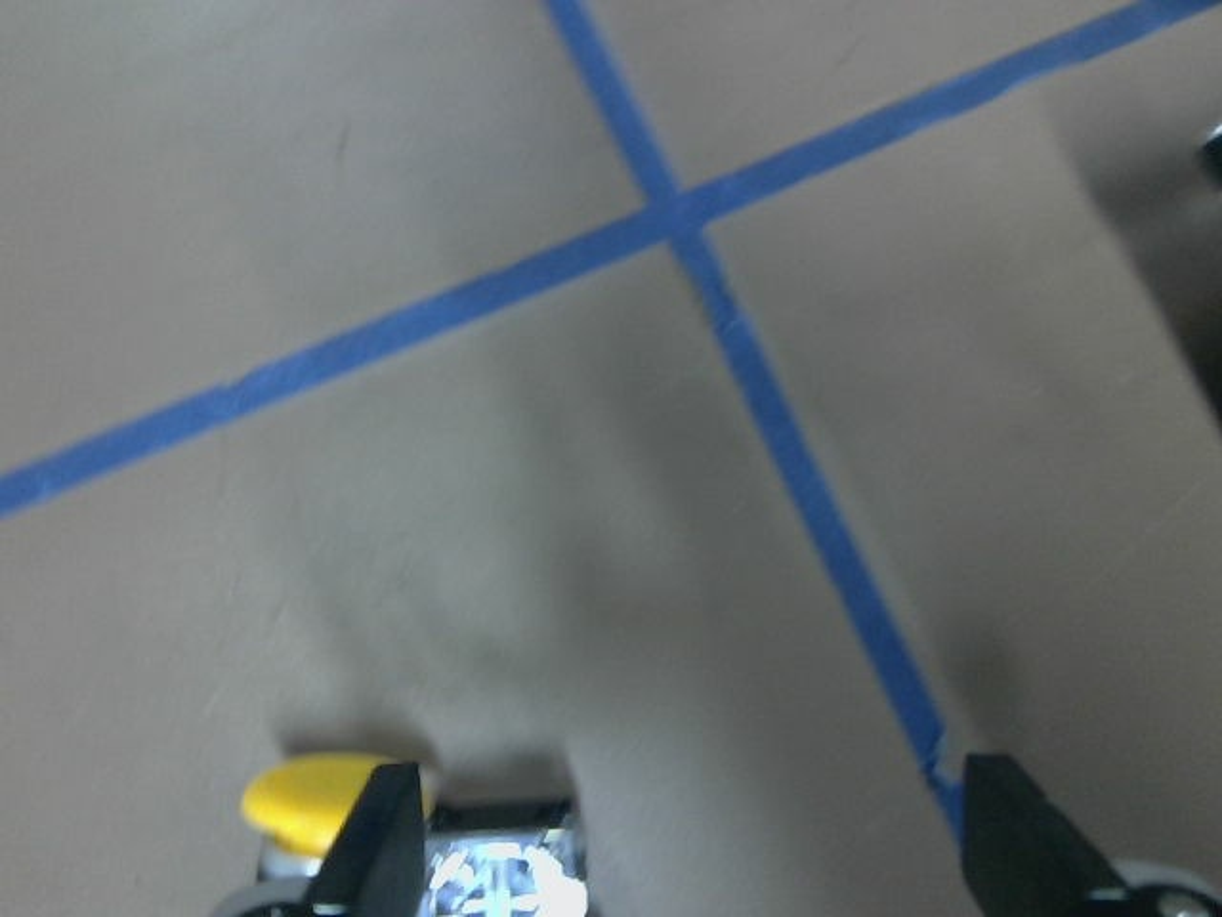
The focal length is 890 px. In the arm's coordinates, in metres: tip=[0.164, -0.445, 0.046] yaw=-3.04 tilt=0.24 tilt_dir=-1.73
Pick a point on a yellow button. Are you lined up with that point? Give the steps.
Yellow button: at (298, 801)
Going straight down, the gripper lands at: (656, 726)
Gap right in the image ≈ -0.076 m
Gap up in the image ≈ -0.008 m
Image right, in the arm's axes = (cos(yaw), sin(yaw)) = (cos(-3.04), sin(-3.04)) = (-0.995, -0.101)
Image up, in the arm's axes = (-sin(yaw), cos(yaw)) = (0.101, -0.995)
Move = gap right × image right + gap up × image up = -0.076 × (-0.995, -0.101) + (-0.008) × (0.101, -0.995) = (0.075, 0.016) m
Target = tip + move = (0.164, -0.445) + (0.075, 0.016) = (0.239, -0.429) m
Length of the move = √(0.075² + 0.016²) = 0.077 m
Lined up (within 0.02 m)? 0.077 ≥ 0.02, so no
